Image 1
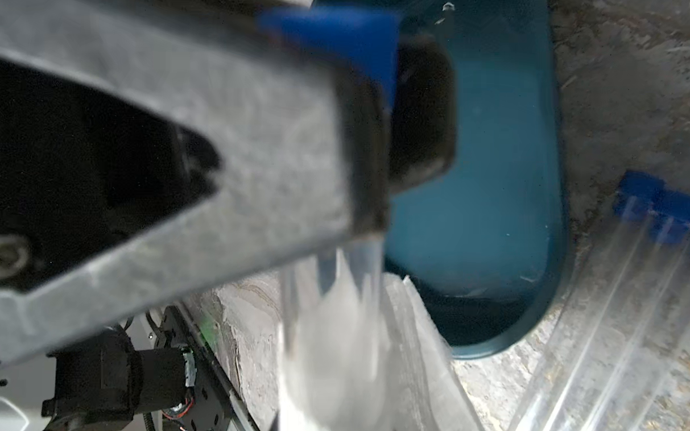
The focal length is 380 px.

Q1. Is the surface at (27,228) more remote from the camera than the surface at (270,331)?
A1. no

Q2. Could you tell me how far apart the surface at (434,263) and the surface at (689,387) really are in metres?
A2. From the surface at (434,263) to the surface at (689,387) it is 0.131 m.

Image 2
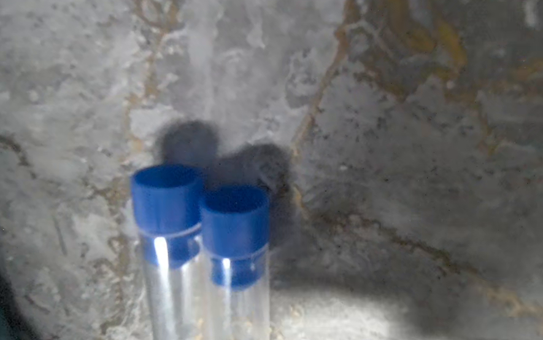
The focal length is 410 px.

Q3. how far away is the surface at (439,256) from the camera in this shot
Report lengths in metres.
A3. The distance from the camera to the surface at (439,256) is 0.094 m.

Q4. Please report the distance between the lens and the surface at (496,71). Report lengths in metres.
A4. The depth of the surface at (496,71) is 0.078 m.

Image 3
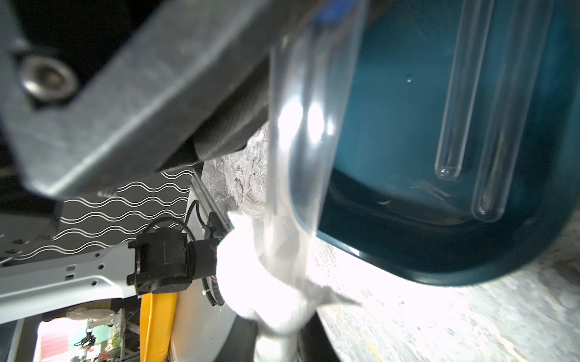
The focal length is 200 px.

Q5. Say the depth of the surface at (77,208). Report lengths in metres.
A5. From the lens, the surface at (77,208) is about 0.495 m away.

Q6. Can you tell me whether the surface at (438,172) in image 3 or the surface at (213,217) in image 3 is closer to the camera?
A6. Of the two, the surface at (438,172) in image 3 and the surface at (213,217) in image 3, the one nearest the camera is the surface at (438,172) in image 3.

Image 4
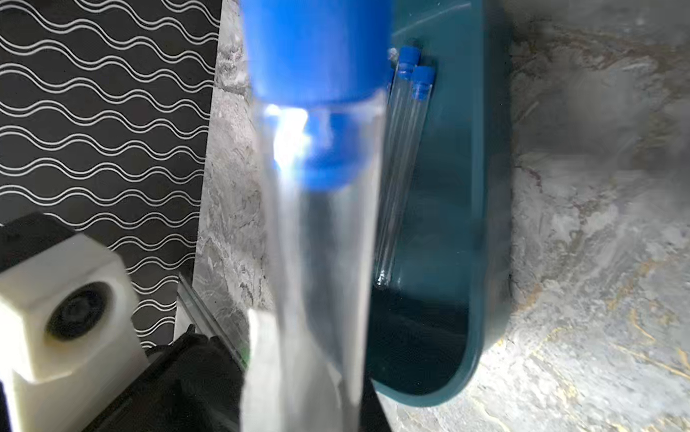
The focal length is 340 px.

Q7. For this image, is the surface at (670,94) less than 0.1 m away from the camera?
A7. no

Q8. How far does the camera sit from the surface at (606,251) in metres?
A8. In this image, the depth of the surface at (606,251) is roughly 0.177 m.

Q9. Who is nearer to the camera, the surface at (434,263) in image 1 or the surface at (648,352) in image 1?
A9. Comparing the surface at (434,263) in image 1 and the surface at (648,352) in image 1, the smaller distance from the camera belongs to the surface at (648,352) in image 1.

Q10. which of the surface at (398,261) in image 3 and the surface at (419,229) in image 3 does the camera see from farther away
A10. Between the surface at (398,261) in image 3 and the surface at (419,229) in image 3, the greater distance from the camera belongs to the surface at (419,229) in image 3.

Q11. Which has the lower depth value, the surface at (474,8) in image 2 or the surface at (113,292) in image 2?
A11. Between the surface at (474,8) in image 2 and the surface at (113,292) in image 2, the one that comes first in depth is the surface at (474,8) in image 2.

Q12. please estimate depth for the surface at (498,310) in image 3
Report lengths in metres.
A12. The estimated depth of the surface at (498,310) in image 3 from the camera is 0.119 m.

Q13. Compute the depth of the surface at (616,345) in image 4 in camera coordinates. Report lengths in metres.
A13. The camera is separated from the surface at (616,345) in image 4 by 0.177 m.

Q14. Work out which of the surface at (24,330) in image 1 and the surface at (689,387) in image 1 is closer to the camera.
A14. For the surface at (24,330) in image 1 versus the surface at (689,387) in image 1, closer to the camera is the surface at (24,330) in image 1.

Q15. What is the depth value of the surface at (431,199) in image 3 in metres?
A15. The distance from the camera to the surface at (431,199) in image 3 is 0.147 m.

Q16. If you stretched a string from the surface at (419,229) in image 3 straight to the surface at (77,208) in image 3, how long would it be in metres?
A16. distance from the surface at (419,229) in image 3 to the surface at (77,208) in image 3 is roughly 0.693 m

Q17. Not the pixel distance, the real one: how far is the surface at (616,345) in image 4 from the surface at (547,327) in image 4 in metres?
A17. Straight-line distance, the surface at (616,345) in image 4 to the surface at (547,327) in image 4: 0.030 m.

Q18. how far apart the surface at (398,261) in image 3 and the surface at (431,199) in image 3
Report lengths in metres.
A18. The distance of the surface at (398,261) in image 3 from the surface at (431,199) in image 3 is about 0.065 m.

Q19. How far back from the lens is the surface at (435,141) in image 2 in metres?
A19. From the lens, the surface at (435,141) in image 2 is about 0.086 m away.

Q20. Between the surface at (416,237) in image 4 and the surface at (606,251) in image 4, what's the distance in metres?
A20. The surface at (606,251) in image 4 lies at a distance from the surface at (416,237) in image 4 of about 0.112 m.

